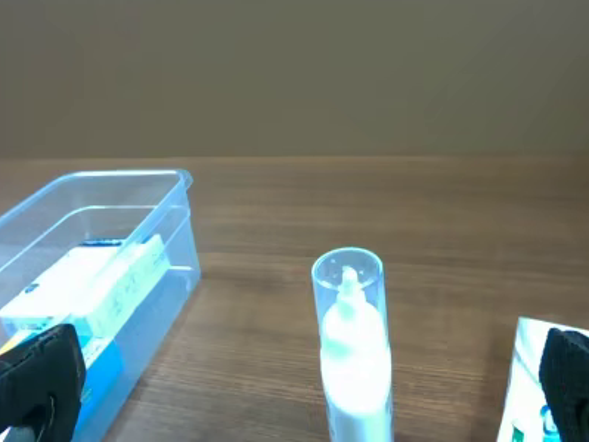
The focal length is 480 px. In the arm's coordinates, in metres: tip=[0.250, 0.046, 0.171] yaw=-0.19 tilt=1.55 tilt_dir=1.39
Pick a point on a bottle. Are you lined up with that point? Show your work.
Bottle: pixel (347, 269)
Going straight down, the gripper lands: below the picture
Error right in the picture ≈ 0.003 m
Error up in the picture ≈ 0.088 m
Picture right, in the arm's axes = (cos(yaw), sin(yaw)) = (cos(-0.19), sin(-0.19)) = (0.982, -0.189)
Picture up, in the arm's axes = (-sin(yaw), cos(yaw)) = (0.189, 0.982)
Move = error right · picture right + error up · picture up = 0.003 · (0.982, -0.189) + 0.088 · (0.189, 0.982) = (0.020, 0.086) m
Target = tip + move = (0.250, 0.046) + (0.020, 0.086) = (0.270, 0.132) m
Length of the move = √(0.020² + 0.086²) = 0.088 m
Lined up (within 0.02 m)? 0.088 ≥ 0.02, so no
